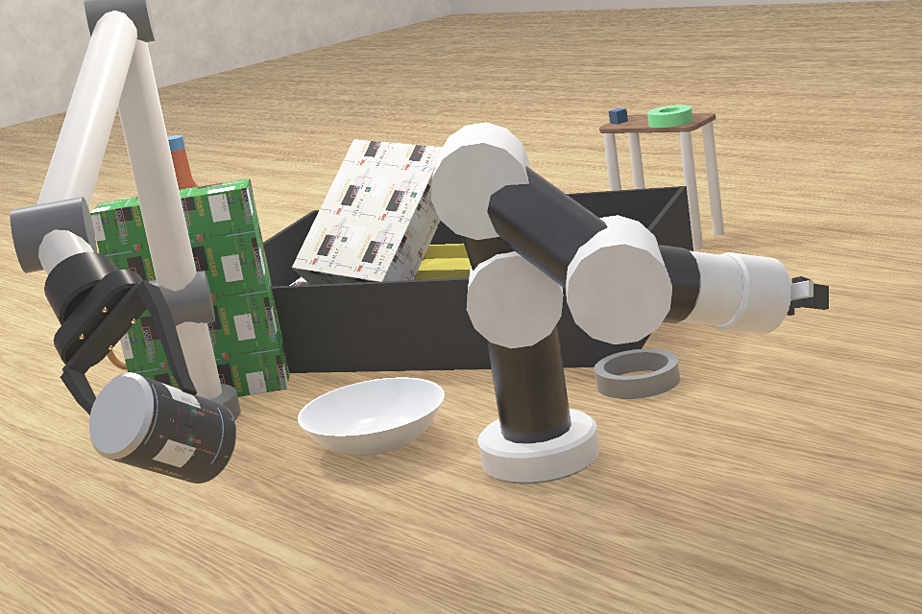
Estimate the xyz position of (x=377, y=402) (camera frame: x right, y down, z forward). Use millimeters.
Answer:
(-98, 113, 1727)

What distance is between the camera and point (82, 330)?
51.99 inches

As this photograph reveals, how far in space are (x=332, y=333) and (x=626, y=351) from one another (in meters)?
0.395

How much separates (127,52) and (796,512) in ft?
2.872

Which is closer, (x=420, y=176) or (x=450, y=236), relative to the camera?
(x=420, y=176)

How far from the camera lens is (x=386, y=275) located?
1.904 metres

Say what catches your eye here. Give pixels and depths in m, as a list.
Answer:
- box (373, 217): 1.964 m

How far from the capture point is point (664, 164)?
276.8 centimetres

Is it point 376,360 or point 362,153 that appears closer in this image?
point 376,360

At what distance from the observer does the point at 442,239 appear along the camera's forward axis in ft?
7.356

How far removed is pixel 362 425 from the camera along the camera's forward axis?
1709 millimetres

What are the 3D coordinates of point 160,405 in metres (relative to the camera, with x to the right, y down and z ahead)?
(-0.248, 0.081, 1.204)

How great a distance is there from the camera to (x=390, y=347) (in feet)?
6.166

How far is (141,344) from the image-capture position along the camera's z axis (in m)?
1.859

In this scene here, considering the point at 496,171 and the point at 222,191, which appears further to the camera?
the point at 222,191

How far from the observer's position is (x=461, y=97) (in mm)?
3876

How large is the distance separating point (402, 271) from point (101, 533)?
1.868ft

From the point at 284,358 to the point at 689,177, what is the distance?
0.675 m
